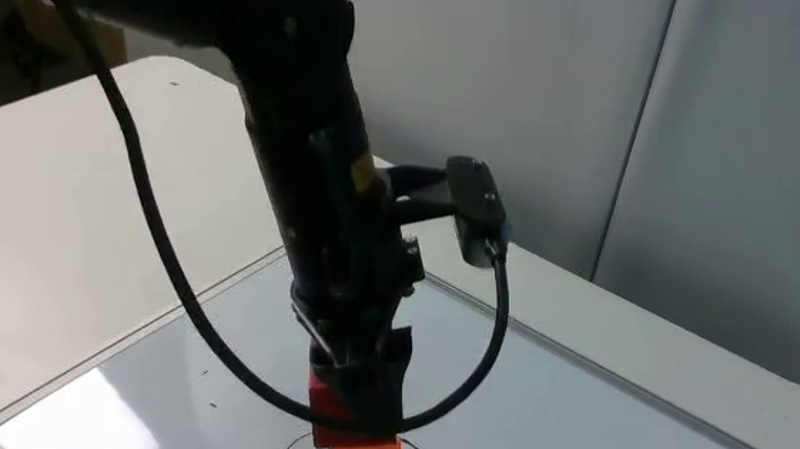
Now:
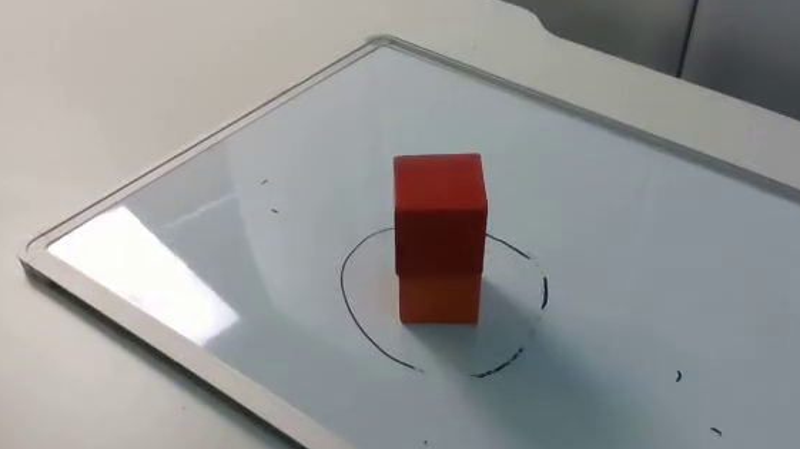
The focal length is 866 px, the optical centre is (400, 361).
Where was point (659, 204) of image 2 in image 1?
[565, 420]
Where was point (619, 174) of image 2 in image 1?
[532, 385]
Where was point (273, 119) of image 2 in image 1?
[219, 303]
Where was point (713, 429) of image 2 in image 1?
out of view
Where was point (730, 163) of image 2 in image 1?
[631, 380]
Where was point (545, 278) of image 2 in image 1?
out of view
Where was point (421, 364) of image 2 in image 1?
out of view
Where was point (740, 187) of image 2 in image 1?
[638, 406]
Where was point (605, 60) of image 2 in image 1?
[528, 261]
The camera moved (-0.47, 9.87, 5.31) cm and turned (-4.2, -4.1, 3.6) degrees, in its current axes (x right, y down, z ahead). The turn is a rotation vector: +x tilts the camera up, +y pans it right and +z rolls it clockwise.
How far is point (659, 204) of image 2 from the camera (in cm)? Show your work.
Same point in image 1: (565, 420)
Lens distortion: small
Without the rotation = (565, 420) rotated by (4.2, 4.1, -3.6) degrees = (631, 344)
Shift in y = 344 - 204 = 140 px
Pixels from centre = 344 - 361 = -17 px
Depth = (focal length * move down - pixels from centre * move ahead) / shift = (866 * 9.87 - (-17) * 5.31) / 140 = (8547.42 - (-90.27)) / 140 = 8637.69 / 140 = 61.7 cm
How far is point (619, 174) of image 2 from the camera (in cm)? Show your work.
Same point in image 1: (532, 385)
Lens distortion: small
Without the rotation = (532, 385) rotated by (4.2, 4.1, -3.6) degrees = (596, 311)
Shift in y = 311 - 174 = 137 px
Pixels from centre = 311 - 361 = -50 px
Depth = (focal length * move down - pixels from centre * move ahead) / shift = (866 * 9.87 - (-50) * 5.31) / 137 = (8547.42 - (-265.5)) / 137 = 8812.92 / 137 = 64.3 cm
